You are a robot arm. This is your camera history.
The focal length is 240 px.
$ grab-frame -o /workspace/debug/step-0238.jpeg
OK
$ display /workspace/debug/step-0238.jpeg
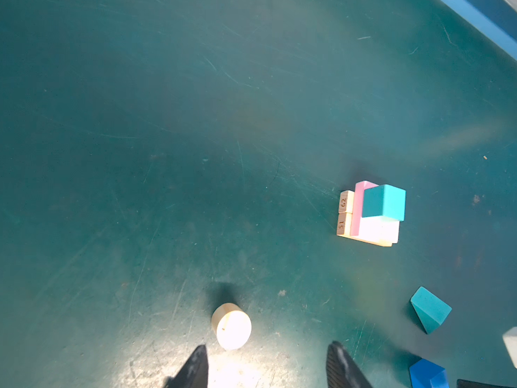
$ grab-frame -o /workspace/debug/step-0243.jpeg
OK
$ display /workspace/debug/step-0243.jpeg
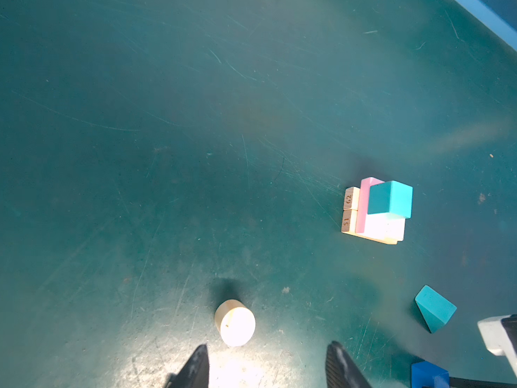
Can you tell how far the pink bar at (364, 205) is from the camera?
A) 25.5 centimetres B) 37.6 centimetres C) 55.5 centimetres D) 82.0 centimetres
A
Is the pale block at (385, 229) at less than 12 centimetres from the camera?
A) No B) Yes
A
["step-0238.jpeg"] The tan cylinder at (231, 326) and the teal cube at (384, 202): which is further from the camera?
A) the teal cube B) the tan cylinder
A
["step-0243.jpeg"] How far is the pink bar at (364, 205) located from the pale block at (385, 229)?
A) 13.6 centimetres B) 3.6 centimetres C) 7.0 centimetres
B
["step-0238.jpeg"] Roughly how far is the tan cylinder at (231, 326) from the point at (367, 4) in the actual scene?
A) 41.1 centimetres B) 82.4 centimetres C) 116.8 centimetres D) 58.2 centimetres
A
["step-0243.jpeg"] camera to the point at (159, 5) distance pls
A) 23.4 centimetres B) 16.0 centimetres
A
